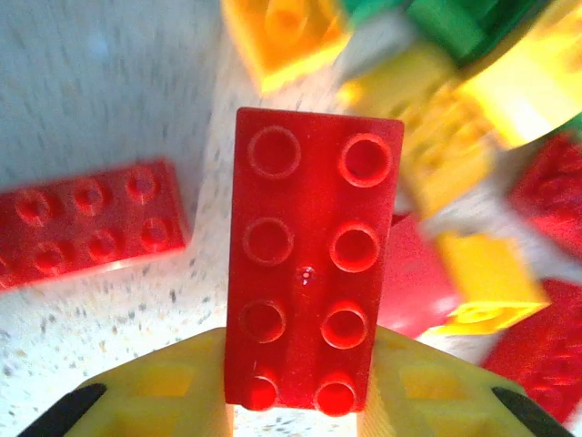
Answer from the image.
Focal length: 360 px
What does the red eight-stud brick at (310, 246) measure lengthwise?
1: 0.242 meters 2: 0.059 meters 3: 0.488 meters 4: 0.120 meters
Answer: 2
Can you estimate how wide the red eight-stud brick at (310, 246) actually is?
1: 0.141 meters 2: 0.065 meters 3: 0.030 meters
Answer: 3
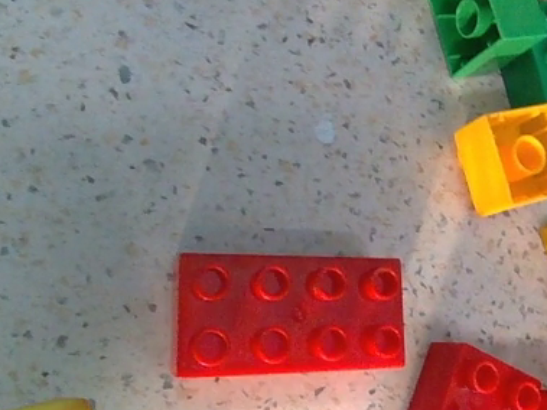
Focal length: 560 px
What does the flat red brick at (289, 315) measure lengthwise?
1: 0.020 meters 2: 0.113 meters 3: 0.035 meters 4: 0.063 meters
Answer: 4
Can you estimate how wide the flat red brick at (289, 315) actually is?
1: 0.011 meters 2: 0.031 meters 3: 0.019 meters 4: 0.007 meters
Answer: 2
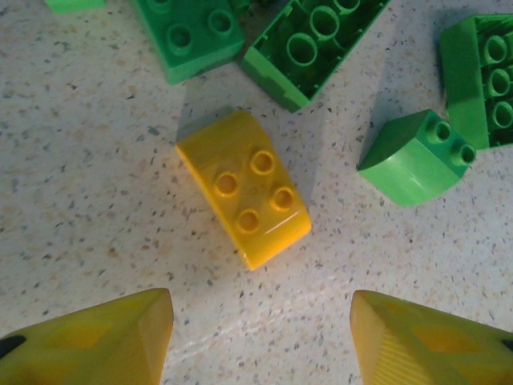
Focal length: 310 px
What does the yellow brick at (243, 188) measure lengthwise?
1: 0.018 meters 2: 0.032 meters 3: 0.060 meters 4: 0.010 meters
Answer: 3
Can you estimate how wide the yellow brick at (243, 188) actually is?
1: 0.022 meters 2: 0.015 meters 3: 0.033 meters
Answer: 3
